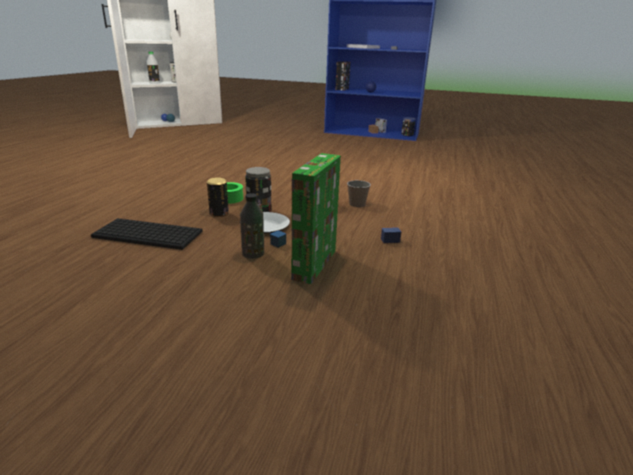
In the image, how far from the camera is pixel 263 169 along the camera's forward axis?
57.45 inches

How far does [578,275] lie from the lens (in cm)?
115.8

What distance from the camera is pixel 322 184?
101.7cm

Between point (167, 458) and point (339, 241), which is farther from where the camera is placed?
point (339, 241)

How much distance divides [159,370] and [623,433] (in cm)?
80.7

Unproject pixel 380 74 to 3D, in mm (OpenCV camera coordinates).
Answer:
(421, -1066, 2753)

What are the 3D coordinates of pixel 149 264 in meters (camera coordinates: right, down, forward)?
(-0.453, 0.074, 1.142)

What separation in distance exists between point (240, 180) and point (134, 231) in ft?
2.038

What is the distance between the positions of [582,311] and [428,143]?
172.7 centimetres

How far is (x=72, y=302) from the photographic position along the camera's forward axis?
0.974 meters

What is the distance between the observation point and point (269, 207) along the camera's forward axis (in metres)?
1.479

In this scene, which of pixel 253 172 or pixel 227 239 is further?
pixel 253 172

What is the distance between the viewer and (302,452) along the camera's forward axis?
643 mm

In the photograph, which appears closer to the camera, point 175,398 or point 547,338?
point 175,398

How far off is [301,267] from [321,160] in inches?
10.86

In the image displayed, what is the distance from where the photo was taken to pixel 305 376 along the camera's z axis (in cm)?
78.7

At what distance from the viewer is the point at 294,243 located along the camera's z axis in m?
1.043
